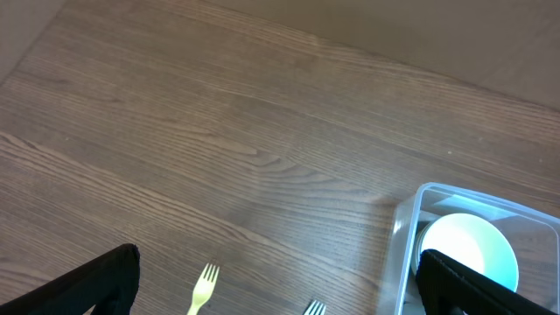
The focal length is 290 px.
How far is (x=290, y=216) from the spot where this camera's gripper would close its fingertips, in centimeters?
34.3

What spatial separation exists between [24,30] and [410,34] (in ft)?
2.275

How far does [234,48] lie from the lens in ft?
1.732

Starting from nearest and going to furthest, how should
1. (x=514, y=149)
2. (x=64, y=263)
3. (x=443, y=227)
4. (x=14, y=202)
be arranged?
(x=443, y=227)
(x=64, y=263)
(x=14, y=202)
(x=514, y=149)

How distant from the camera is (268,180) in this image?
1.479 ft

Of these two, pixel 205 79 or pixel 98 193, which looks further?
pixel 205 79

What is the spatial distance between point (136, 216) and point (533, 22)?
0.617m

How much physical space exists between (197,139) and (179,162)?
0.153ft

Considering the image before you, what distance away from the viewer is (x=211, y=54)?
523 mm

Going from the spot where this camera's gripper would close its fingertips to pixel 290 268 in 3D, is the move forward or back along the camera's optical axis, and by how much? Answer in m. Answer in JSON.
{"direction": "forward", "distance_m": 0.316}

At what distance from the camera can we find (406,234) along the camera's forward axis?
0.353 metres

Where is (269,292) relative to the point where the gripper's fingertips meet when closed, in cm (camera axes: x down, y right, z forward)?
(15.6, -1.7, 30.6)

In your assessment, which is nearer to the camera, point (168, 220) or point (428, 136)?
point (168, 220)

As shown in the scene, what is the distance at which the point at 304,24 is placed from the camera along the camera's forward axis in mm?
525

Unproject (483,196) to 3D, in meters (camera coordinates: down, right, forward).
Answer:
(0.047, 0.251, 0.350)

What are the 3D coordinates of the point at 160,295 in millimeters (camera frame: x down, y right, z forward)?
(193, -170, 397)

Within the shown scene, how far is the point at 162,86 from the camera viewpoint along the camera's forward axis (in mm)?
501

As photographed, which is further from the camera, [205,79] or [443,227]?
[205,79]

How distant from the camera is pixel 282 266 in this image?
0.412m

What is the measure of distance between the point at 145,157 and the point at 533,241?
61.6 cm

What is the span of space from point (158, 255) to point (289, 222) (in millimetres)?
197

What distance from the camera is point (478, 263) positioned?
1.256 feet

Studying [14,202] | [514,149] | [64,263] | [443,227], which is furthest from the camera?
[514,149]

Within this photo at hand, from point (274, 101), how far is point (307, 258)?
26.4 centimetres

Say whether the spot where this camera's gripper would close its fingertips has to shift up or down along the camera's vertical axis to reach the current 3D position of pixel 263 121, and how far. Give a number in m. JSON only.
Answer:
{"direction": "up", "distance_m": 0.097}

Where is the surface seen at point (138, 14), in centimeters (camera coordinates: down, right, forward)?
(-28.1, -27.9, 55.0)

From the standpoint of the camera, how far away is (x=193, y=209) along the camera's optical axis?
435 millimetres
